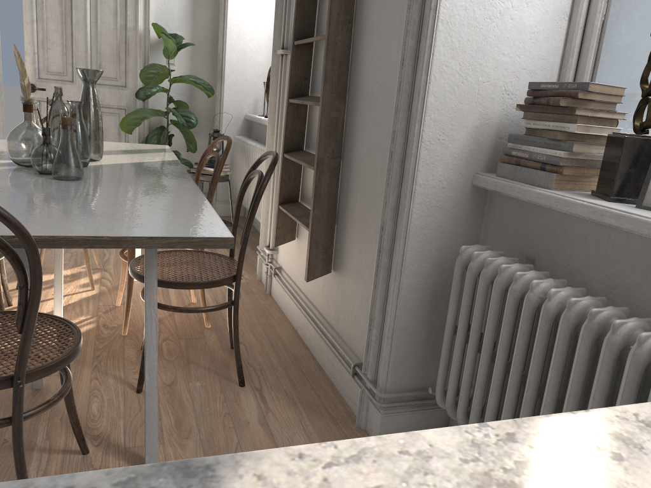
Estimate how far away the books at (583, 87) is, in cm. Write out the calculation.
Edge pixels: (528, 83), (625, 90)
Physical size: about 27.1 cm
Size in pixels = sqrt((625 - 528)^2 + (90 - 83)^2) = 97 px
Focal length: about 560 px
Distance from the camera = focal length * physical size / size in pixels = 560 * 27.1 / 97 = 156.5 cm
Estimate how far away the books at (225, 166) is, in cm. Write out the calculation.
Edge pixels: (193, 165), (229, 166)
Physical size: about 27.1 cm
Size in pixels = sqrt((229 - 193)^2 + (166 - 165)^2) = 36 px
Distance from the camera = focal length * physical size / size in pixels = 560 * 27.1 / 36 = 421.6 cm
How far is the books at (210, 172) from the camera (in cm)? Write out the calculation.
Edge pixels: (189, 171), (231, 171)
Physical size: about 31.5 cm
Size in pixels = 231 - 189 = 42 px
Distance from the camera = focal length * physical size / size in pixels = 560 * 31.5 / 42 = 420.0 cm
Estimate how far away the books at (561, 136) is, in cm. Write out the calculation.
Edge pixels: (525, 132), (606, 139)
Physical size: about 23.2 cm
Size in pixels = sqrt((606 - 525)^2 + (139 - 132)^2) = 81 px
Distance from the camera = focal length * physical size / size in pixels = 560 * 23.2 / 81 = 160.4 cm
